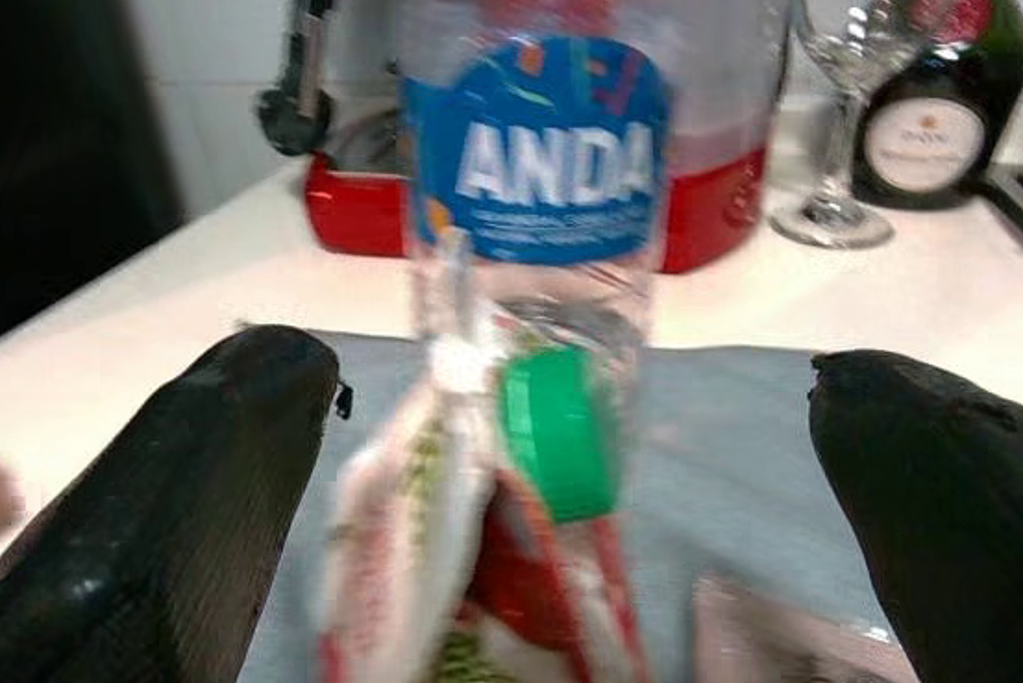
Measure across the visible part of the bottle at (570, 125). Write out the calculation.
Actual size ≈ 5.3 cm
Endpoints: (406, 125), (666, 125)
Apparent size = 666 − 406 = 260 px
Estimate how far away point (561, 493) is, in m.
0.117
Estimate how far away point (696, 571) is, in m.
0.203
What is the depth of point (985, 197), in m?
0.454
